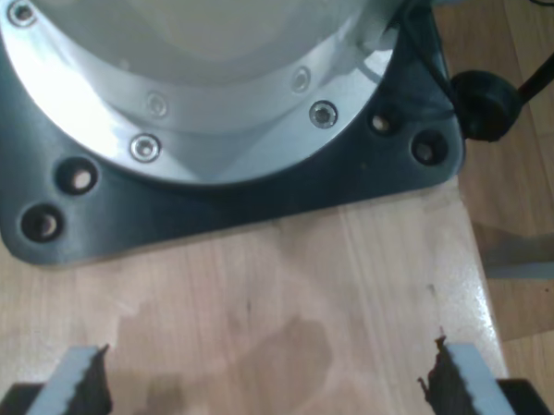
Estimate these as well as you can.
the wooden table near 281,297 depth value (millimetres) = 181
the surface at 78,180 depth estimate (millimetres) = 179
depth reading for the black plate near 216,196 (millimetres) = 162
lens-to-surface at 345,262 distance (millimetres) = 184
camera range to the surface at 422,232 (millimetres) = 187
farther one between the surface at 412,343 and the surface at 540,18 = surface at 540,18
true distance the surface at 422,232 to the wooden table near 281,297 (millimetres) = 51
